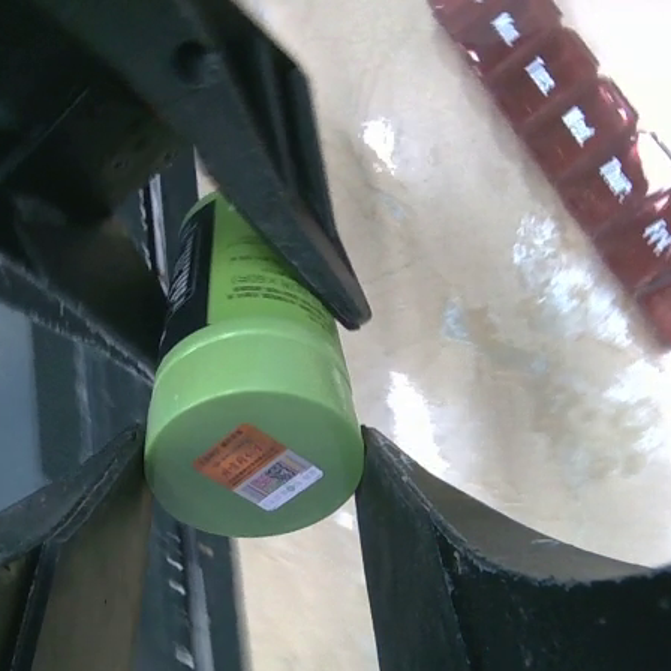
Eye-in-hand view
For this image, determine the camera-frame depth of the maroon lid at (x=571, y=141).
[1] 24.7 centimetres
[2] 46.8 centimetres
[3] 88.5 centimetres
[1]
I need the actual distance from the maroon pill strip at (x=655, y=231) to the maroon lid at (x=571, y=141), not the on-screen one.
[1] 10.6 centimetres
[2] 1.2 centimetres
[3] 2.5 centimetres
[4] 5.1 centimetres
[4]
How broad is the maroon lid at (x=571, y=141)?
2.3 centimetres
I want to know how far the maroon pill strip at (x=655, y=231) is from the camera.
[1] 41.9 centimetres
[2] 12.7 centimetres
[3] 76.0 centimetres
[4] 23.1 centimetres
[4]
